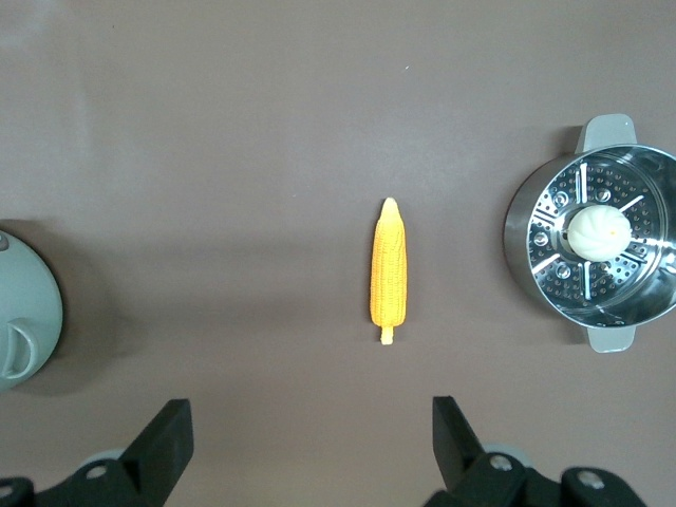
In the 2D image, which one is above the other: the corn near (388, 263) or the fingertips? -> the corn near (388, 263)
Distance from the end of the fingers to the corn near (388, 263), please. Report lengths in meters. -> 0.406 m
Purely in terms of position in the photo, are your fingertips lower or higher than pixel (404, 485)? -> higher
